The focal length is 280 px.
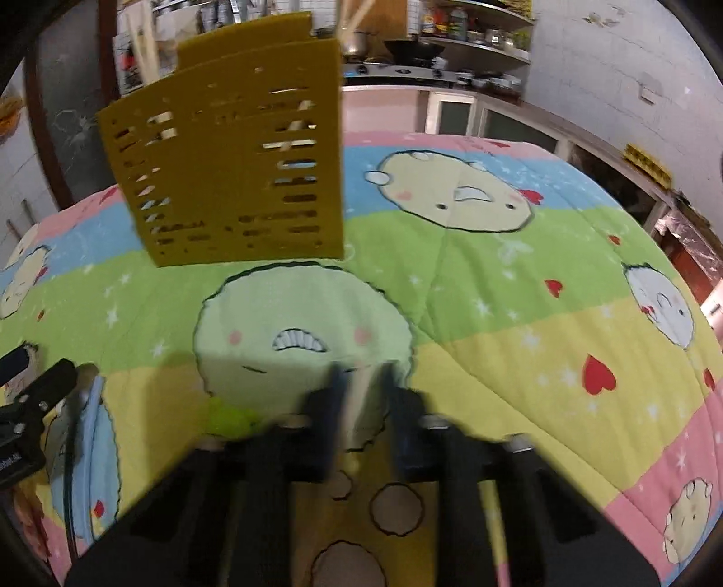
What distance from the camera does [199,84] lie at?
8.8 centimetres

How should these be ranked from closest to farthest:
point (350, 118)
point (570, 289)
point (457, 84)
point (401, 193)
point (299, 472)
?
point (299, 472) < point (570, 289) < point (401, 193) < point (350, 118) < point (457, 84)

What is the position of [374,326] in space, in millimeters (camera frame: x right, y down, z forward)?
(6, 15, 140)

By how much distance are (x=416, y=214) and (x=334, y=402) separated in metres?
0.16

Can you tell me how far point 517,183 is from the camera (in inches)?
9.57

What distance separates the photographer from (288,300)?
148 mm

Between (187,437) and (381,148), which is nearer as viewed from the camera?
(187,437)

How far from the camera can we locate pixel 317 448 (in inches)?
2.82

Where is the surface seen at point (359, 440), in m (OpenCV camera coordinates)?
(-0.001, 0.059, 0.103)

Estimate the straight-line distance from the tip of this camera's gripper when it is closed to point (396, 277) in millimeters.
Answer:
61

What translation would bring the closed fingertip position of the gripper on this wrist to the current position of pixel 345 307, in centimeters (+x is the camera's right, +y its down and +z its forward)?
(-1.0, -3.1, 1.8)

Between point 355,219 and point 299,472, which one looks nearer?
point 299,472

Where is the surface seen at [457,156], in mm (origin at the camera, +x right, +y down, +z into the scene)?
(108, -159, 275)

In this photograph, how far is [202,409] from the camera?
10.6cm

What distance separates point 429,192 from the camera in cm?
22.3

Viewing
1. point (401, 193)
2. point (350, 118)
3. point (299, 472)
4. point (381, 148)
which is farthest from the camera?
point (350, 118)

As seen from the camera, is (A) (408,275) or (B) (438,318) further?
(A) (408,275)

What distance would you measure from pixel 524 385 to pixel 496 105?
58.16 inches

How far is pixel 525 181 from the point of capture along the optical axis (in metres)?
0.25

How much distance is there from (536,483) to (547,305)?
0.400 ft

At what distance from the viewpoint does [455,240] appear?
0.18 meters

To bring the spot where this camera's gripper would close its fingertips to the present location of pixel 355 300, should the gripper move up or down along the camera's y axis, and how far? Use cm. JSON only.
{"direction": "up", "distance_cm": 3.4}

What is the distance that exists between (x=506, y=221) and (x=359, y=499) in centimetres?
21.0

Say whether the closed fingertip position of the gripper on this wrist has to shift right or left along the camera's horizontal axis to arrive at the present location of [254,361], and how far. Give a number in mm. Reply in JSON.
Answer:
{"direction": "left", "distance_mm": 53}

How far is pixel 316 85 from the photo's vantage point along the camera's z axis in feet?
0.33

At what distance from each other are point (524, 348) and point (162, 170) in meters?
0.23

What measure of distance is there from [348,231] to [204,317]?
0.11 metres
